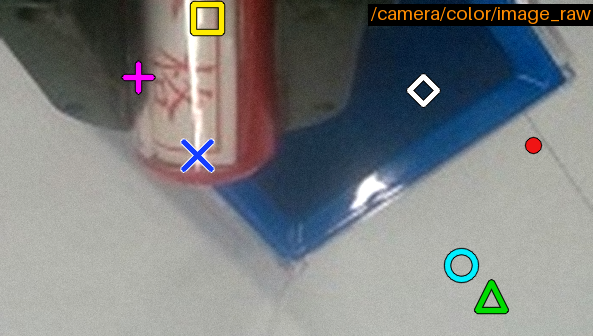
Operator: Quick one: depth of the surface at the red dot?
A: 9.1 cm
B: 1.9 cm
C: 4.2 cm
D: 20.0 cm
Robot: D: 20.0 cm
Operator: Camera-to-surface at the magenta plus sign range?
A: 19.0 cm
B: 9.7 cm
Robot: B: 9.7 cm
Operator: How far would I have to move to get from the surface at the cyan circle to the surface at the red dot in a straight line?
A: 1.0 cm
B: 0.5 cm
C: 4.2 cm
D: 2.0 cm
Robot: C: 4.2 cm
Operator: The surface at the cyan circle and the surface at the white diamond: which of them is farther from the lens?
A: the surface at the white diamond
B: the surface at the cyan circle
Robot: B: the surface at the cyan circle
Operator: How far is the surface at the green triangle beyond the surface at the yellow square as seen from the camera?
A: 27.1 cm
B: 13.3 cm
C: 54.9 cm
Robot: B: 13.3 cm
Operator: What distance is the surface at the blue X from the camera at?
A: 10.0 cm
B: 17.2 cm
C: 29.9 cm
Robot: A: 10.0 cm
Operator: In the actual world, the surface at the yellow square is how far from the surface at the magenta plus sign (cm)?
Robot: 1.3 cm
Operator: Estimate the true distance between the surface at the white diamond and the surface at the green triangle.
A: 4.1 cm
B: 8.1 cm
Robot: B: 8.1 cm
